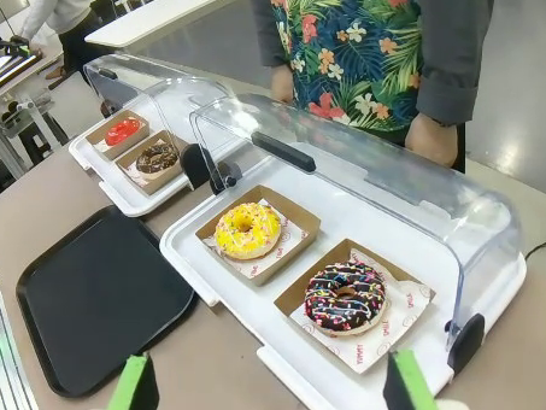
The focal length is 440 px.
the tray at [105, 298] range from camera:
0.628m.
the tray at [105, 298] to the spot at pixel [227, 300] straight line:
0.214m.
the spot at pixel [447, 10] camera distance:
0.482m.
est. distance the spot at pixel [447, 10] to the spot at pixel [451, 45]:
0.047m.
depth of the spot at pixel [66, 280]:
0.682m.
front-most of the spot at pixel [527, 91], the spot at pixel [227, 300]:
The spot at pixel [227, 300].
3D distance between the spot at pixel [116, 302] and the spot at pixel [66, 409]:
0.182m.
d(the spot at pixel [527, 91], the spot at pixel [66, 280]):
2.451m.
